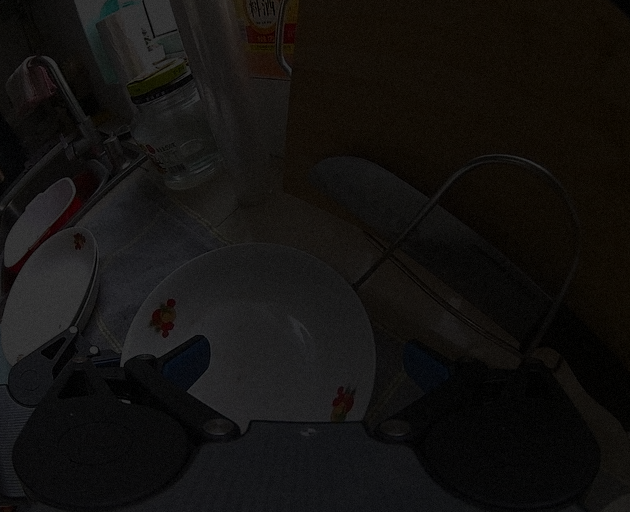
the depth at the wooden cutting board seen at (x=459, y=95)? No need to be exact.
about 12 cm
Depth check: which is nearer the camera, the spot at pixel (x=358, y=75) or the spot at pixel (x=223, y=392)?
the spot at pixel (x=358, y=75)
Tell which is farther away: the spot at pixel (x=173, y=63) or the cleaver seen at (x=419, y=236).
the spot at pixel (x=173, y=63)
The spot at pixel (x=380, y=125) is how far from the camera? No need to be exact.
about 15 cm
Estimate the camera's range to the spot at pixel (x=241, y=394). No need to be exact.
about 19 cm
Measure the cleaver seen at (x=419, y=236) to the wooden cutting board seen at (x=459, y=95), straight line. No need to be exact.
about 8 cm
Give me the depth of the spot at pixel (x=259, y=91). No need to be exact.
about 29 cm
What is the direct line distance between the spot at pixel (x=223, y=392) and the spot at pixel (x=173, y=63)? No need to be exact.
about 33 cm
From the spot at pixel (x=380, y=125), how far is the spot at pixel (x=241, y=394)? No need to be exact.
about 19 cm
